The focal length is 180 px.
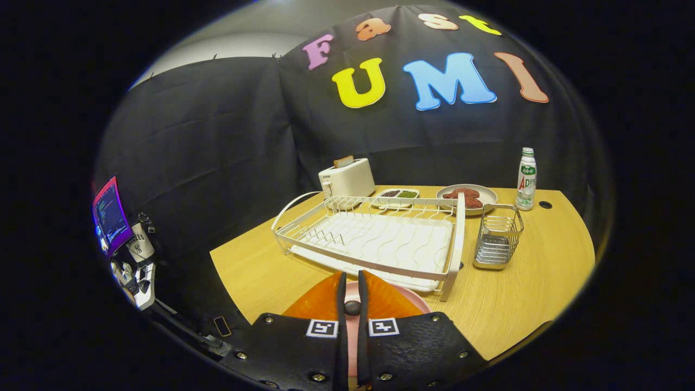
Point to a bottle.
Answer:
(526, 179)

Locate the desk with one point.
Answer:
(543,271)

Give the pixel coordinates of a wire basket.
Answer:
(499,236)

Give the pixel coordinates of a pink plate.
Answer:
(421, 305)

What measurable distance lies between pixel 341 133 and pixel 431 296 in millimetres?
917

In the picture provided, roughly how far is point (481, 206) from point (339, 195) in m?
0.463

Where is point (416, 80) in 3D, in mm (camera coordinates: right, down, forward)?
(269, -601, 547)

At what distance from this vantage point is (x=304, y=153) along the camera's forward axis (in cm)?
107.1

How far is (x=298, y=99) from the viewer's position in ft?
2.989

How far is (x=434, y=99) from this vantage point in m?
0.553

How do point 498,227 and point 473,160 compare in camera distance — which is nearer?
point 498,227

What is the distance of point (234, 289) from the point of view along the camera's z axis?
0.926 feet

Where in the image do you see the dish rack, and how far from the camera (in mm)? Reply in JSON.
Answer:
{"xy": [374, 239], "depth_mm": 393}

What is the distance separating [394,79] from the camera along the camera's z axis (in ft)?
1.968

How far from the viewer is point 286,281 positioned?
31.5 cm

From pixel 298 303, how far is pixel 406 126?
31.23 inches

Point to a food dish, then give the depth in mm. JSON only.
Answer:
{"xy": [471, 196], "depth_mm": 494}

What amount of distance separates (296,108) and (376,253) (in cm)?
109.1

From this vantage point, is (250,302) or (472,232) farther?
(472,232)

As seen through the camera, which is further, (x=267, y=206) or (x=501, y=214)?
(x=267, y=206)

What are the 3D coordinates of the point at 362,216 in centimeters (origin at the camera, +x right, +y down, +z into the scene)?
(2.6, 4.8, 52.5)

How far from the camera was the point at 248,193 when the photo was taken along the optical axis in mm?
882

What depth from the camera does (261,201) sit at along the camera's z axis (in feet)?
3.102
